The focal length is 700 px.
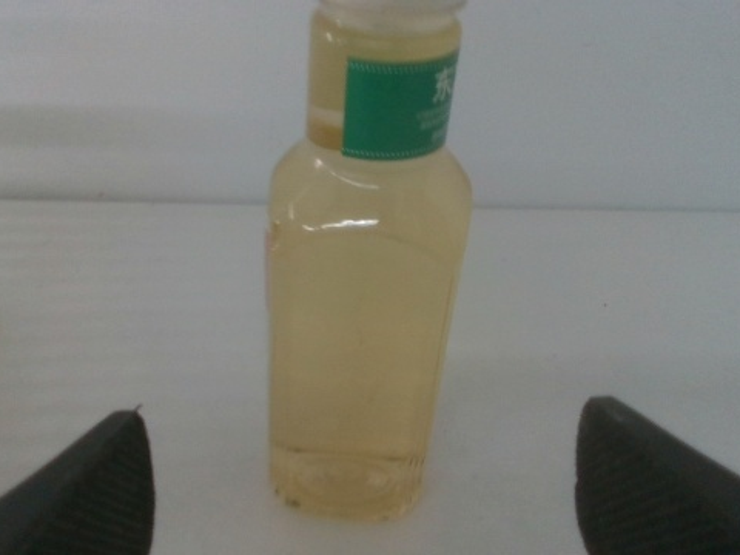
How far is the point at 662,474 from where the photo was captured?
0.300 feet

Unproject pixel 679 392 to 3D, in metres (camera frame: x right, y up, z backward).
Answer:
(0.148, -0.055, -0.340)

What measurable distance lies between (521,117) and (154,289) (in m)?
0.245

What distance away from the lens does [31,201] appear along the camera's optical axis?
1.455ft

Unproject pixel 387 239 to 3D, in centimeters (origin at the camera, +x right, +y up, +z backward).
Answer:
(0.5, 1.0, -18.0)

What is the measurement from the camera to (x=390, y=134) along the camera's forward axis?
17.9cm

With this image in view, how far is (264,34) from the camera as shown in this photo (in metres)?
0.395

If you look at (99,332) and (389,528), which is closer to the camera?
(389,528)

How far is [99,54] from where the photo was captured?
39.3 cm

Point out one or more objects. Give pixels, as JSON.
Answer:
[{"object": "bottle", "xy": [370, 309]}]

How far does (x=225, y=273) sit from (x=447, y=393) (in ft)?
0.485

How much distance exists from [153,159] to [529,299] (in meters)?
0.246

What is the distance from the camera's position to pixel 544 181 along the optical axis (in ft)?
1.538

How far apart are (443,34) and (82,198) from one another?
13.34 inches

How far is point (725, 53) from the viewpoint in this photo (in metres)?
0.423

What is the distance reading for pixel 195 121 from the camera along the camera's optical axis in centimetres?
42.3

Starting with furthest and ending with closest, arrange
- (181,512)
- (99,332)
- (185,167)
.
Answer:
(185,167)
(99,332)
(181,512)

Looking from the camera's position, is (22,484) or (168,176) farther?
(168,176)
